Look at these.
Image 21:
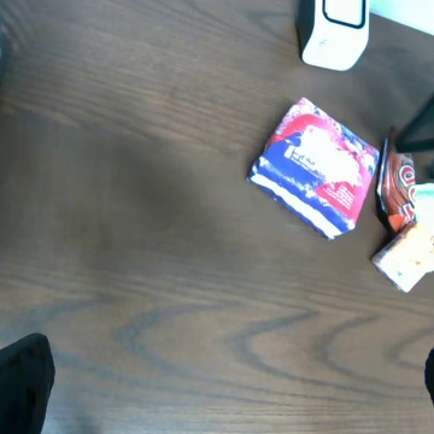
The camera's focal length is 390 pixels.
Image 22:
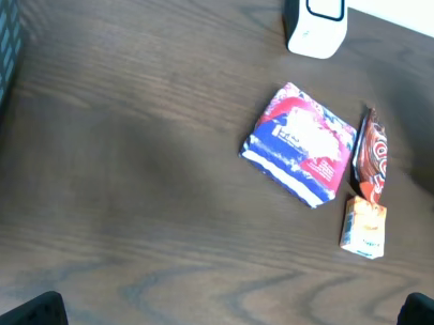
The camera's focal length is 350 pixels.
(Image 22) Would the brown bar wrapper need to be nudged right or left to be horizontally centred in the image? left
